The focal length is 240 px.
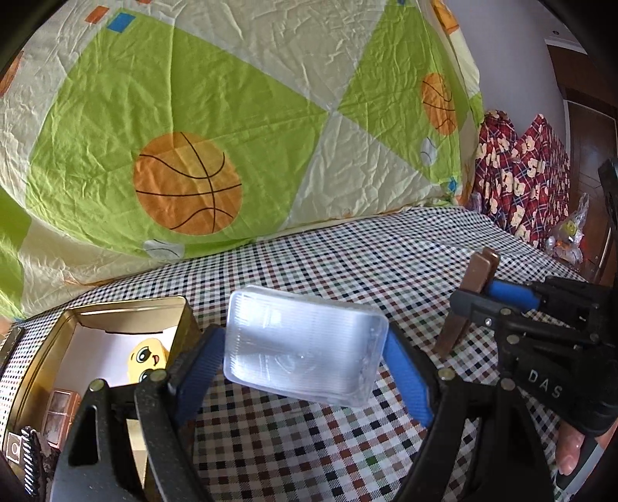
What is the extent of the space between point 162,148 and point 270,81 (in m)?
0.18

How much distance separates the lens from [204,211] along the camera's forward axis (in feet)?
1.02

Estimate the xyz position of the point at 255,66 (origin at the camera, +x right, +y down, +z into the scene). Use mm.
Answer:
(-67, -283, 245)

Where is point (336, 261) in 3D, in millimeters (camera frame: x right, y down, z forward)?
(48, -3, 328)

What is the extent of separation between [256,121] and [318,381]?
324 mm

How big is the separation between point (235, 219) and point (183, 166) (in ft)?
0.37

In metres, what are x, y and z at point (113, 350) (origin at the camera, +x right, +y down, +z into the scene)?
(-0.207, 0.095, 0.184)

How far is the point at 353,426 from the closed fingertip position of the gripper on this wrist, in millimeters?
86

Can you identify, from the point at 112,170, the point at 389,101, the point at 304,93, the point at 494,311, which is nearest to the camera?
the point at 494,311

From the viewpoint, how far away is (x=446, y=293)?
9.55 inches

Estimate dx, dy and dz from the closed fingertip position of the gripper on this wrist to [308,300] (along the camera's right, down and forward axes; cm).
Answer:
(0.3, -1.8, -2.1)

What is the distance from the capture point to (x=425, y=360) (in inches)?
3.07

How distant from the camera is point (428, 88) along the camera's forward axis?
360 mm

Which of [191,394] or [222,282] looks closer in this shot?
[191,394]

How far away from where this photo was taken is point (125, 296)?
285 mm

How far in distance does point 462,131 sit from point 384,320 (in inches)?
27.07

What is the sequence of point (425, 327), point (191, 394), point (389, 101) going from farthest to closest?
point (389, 101), point (425, 327), point (191, 394)

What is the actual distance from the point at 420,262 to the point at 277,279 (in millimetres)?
202

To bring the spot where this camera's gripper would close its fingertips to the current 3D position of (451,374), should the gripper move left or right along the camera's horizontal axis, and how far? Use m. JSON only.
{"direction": "right", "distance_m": 0.055}

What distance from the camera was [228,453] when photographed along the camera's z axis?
116 millimetres

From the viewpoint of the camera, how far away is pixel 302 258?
34.1 cm

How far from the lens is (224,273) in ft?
1.06

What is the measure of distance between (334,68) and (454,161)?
36.7 cm

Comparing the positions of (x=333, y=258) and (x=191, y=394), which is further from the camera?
(x=333, y=258)

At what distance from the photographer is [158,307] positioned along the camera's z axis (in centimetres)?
19.9

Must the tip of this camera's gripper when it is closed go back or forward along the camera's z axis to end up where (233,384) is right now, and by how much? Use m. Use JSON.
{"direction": "forward", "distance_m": 0.039}

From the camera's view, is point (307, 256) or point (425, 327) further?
point (307, 256)
